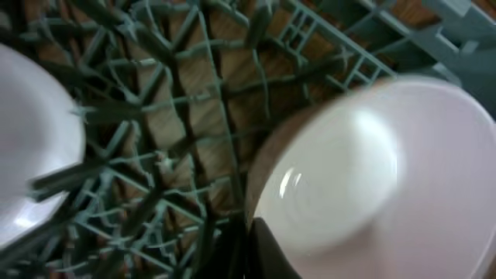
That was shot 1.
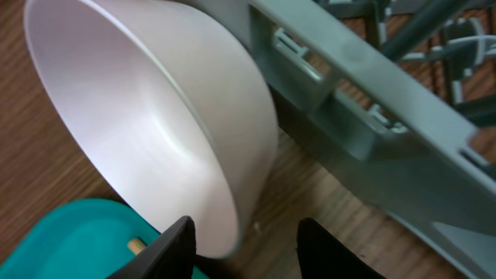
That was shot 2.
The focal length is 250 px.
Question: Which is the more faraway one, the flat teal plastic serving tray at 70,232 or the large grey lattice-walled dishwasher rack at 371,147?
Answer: flat teal plastic serving tray

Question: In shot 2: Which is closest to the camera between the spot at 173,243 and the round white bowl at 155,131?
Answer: spot at 173,243

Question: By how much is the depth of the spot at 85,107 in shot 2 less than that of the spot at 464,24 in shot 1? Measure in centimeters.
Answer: 2.3

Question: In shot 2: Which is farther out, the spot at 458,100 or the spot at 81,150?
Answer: spot at 81,150

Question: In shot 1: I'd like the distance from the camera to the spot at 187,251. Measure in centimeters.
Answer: 22.9

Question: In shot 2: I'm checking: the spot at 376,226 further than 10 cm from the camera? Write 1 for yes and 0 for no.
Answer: 1

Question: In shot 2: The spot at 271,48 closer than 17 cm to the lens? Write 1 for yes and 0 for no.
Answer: 1

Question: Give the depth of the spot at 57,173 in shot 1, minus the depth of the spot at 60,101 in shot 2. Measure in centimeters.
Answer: 3.6

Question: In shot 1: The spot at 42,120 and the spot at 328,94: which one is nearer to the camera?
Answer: spot at 42,120

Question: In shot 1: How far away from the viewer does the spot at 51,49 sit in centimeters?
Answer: 20.7

